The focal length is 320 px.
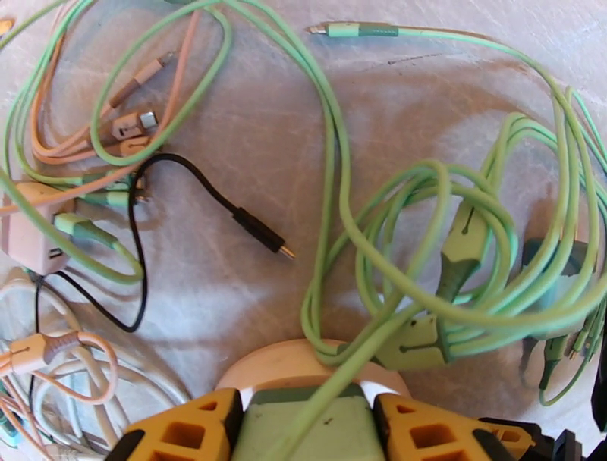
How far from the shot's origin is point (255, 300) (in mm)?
135

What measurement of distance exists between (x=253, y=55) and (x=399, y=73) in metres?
0.064

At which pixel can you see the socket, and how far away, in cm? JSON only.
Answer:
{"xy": [265, 368], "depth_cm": 11.8}

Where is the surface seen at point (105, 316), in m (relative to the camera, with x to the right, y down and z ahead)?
(-0.105, 0.039, 0.139)

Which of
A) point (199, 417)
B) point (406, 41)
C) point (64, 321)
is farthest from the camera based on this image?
point (64, 321)

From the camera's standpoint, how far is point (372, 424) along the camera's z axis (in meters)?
0.072

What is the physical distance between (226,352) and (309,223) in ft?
0.231

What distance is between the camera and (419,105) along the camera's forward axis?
0.399 ft

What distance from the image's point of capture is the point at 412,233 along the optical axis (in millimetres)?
129

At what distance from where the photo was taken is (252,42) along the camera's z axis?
4.69 inches

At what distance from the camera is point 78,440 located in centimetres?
15.6

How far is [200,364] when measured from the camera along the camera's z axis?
0.460 feet

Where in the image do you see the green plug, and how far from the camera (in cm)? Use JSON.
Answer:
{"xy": [319, 428], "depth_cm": 7.3}

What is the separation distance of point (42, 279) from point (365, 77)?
0.203 metres

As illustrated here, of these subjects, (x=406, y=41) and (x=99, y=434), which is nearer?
(x=406, y=41)

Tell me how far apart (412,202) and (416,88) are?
5.2cm

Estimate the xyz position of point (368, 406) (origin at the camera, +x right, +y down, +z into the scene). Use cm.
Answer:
(1.8, 4.7, 8.1)

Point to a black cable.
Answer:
[250, 227]

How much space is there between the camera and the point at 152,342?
0.458 ft

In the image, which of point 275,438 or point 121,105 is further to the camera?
point 121,105
